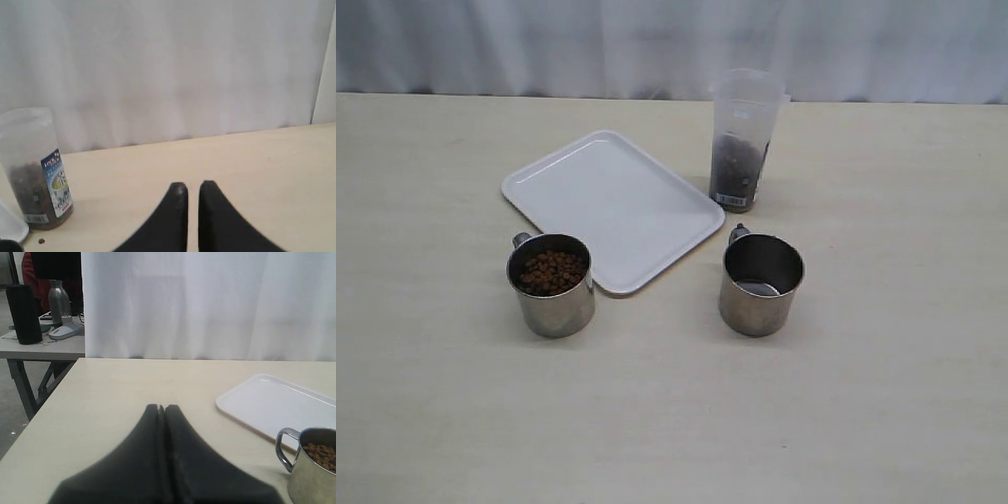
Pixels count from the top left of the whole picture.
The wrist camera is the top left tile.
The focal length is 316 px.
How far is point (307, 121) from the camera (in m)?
0.743
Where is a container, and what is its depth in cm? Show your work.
Pixel: (31, 167)
Opposite edges: (13, 110), (63, 222)
Span in pixels = sqrt((63 - 13)**2 + (222 - 110)**2) = 123 px
True span ~ 18.1 cm
Distance = focal length * true span / span in pixels = 316 * 18.1 / 123 = 46.5 cm
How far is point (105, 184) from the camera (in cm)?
58.1
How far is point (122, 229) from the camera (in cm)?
45.9
